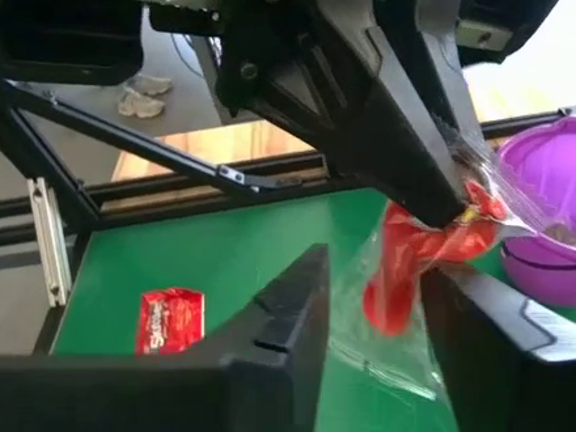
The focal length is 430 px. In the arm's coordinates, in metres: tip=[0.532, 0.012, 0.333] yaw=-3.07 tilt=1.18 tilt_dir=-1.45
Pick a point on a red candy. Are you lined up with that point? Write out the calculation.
Red candy: pixel (420, 258)
Going straight down, the gripper lands at: (386, 269)
Error right in the image ≈ 0.009 m
Error up in the image ≈ -0.001 m
Image right, in the arm's axes = (cos(yaw), sin(yaw)) = (cos(-3.07), sin(-3.07)) = (-0.997, -0.072)
Image up, in the arm's axes = (-sin(yaw), cos(yaw)) = (0.072, -0.997)
Move = error right * image right + error up * image up = 0.009 * (-0.997, -0.072) + (-0.001) * (0.072, -0.997) = (-0.009, 0.000) m
New position = tip + move = (0.532, 0.012) + (-0.009, 0.000) = (0.523, 0.012) m
Distance to move = sqrt((-0.009)^2 + 0.000^2) = 0.009 m
Lined up (within 0.02 m)? 0.009 < 0.02, so yes
